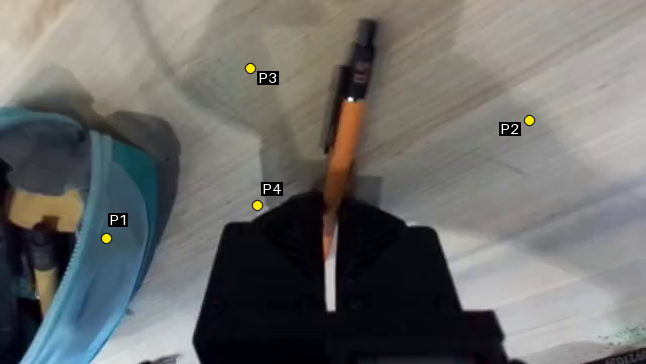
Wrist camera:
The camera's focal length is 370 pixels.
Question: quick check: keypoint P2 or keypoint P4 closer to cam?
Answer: Keypoint P2

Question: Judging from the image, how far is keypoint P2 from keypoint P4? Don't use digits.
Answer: Fifteen centimetres

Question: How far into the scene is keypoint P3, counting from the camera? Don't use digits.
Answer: Seventeen centimetres

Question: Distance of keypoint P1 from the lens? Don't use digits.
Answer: Fifteen centimetres

